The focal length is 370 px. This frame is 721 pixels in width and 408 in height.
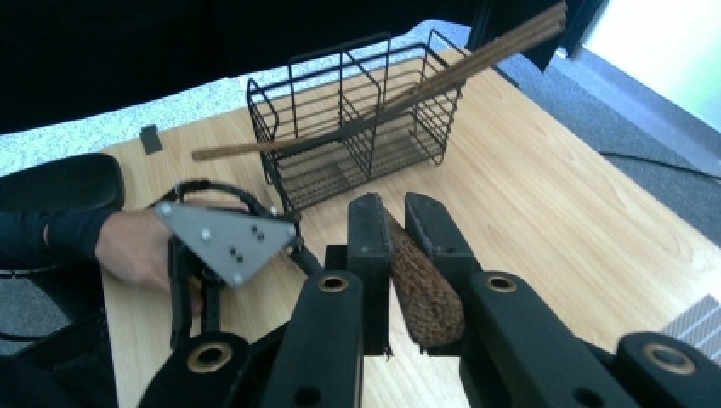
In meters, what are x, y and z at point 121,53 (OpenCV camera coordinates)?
(-0.701, -0.442, 1.079)

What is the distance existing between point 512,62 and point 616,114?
1.718 feet

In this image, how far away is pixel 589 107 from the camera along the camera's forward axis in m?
1.61

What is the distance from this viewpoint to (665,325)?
0.35 meters

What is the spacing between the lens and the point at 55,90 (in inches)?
42.30

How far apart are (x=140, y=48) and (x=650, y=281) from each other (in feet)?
4.31

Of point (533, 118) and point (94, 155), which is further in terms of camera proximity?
point (533, 118)

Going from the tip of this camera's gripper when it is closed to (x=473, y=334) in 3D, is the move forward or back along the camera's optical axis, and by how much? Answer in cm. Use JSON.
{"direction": "back", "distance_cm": 4.1}

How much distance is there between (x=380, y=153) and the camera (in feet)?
1.56

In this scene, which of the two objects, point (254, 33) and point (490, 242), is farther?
point (254, 33)

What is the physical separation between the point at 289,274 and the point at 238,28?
109.5 centimetres

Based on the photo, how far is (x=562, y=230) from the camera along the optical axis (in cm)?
41.6

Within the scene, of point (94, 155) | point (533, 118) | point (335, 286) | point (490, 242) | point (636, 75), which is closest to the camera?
point (335, 286)

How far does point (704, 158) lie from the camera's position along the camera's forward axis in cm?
139.9

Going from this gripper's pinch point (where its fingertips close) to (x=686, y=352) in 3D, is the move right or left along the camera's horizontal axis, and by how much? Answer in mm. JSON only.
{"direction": "right", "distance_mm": 40}

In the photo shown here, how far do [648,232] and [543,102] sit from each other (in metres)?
1.38

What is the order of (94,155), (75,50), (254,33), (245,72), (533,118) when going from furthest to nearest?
(245,72)
(254,33)
(75,50)
(533,118)
(94,155)

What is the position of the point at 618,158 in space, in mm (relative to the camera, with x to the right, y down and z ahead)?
(1003, -173, 1424)

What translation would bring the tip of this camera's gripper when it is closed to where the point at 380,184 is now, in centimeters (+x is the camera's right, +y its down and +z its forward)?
(1.6, -3.0, 33.7)

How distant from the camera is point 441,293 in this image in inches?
2.90

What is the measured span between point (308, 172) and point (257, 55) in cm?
103.6

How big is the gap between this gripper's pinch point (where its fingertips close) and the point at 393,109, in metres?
0.24

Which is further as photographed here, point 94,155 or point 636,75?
point 636,75

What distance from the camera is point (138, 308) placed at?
0.35 m

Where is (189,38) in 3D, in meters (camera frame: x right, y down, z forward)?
(-0.530, -0.515, 1.145)

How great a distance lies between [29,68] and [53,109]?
150 mm

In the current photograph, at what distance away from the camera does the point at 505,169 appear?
471 millimetres
